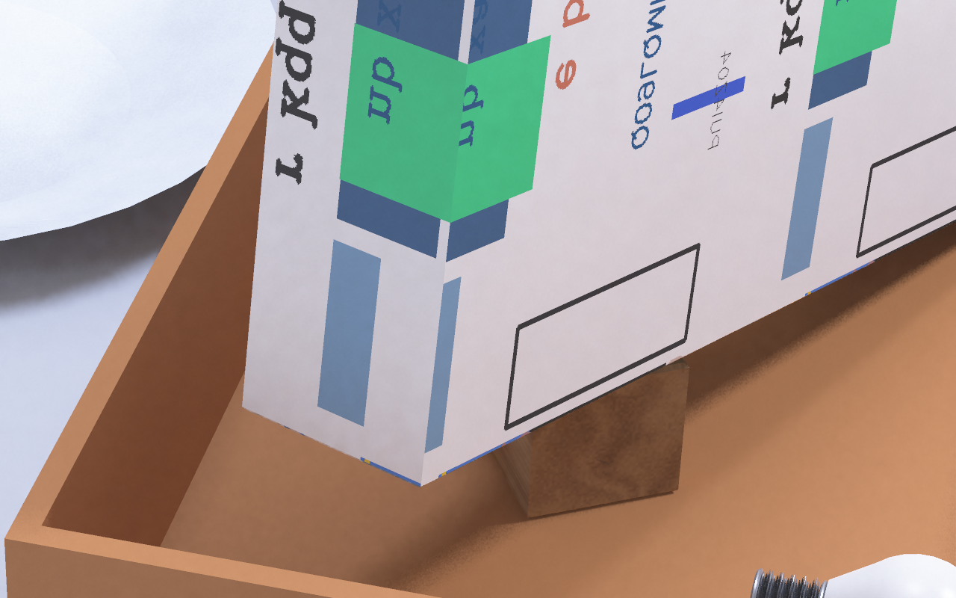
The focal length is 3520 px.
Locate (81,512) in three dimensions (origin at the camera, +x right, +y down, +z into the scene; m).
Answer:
(-0.089, 0.048, 0.792)

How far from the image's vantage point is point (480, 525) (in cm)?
88.1

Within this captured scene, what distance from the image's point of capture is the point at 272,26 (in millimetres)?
1036

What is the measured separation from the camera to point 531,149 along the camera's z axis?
2.528 ft

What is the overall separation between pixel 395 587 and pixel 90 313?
0.142 meters

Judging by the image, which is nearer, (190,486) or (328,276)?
(328,276)

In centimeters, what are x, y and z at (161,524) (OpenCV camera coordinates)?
(-7.8, 5.6, 86.8)

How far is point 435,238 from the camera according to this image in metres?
0.757

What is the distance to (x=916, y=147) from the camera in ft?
3.030

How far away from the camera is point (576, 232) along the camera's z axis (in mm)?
797

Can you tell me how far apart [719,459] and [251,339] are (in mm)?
160

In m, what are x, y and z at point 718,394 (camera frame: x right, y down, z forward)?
(0.063, 0.025, 0.930)

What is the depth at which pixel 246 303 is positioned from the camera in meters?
0.920

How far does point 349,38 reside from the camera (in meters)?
0.757

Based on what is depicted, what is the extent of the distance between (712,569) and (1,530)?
0.177 meters

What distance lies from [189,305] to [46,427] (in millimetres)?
74

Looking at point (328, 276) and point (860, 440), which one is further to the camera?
point (860, 440)

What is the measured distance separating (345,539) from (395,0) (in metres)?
0.178

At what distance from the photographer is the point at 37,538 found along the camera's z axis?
758mm

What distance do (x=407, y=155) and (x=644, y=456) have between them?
157mm

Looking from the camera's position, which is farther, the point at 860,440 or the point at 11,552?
the point at 860,440
